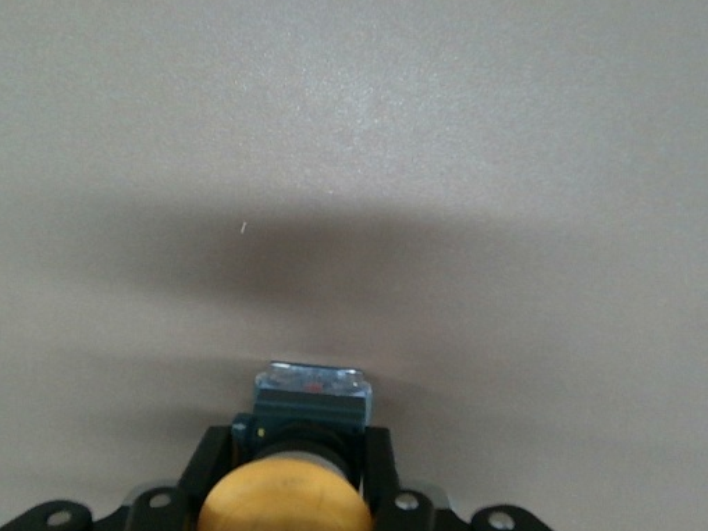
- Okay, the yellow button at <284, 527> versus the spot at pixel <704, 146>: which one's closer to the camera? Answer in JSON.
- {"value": "yellow button at <284, 527>"}
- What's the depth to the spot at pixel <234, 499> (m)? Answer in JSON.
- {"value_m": 0.113}
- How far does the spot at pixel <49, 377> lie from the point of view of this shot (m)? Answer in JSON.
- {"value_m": 0.186}
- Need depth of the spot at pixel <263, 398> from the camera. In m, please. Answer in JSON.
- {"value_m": 0.157}
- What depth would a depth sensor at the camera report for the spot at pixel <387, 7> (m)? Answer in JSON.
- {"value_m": 0.170}
